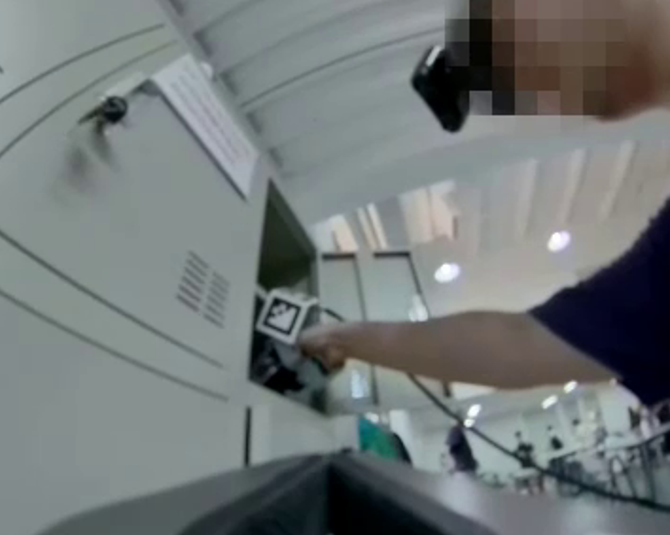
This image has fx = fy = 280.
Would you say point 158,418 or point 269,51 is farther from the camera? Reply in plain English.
Looks like point 269,51.
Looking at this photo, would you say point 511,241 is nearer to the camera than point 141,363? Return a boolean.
False
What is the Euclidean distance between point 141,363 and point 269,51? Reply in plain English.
Roughly 161.0 cm in a straight line.
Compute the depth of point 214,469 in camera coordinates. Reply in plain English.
It's about 19.9 cm away.
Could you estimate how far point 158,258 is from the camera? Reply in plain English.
I'd say 23.3 cm.
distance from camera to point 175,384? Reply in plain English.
About 20.0 cm from the camera.
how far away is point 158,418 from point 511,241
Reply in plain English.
The distance is about 605.5 cm.
